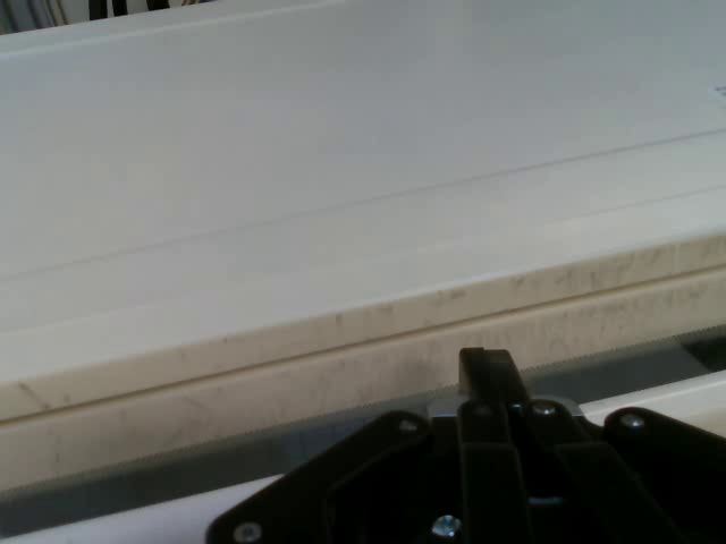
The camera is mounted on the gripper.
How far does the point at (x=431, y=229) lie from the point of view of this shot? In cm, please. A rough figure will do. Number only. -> 26
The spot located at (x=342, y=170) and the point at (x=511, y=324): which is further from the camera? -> spot located at (x=342, y=170)
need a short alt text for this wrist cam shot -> Gripper in front of a large pale panel with a grooved edge
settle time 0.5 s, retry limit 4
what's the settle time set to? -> 0.5 s
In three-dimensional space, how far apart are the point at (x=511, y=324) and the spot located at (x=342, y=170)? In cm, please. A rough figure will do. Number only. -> 10
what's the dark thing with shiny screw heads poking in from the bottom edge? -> a robot gripper
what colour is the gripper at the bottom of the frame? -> The gripper is black.
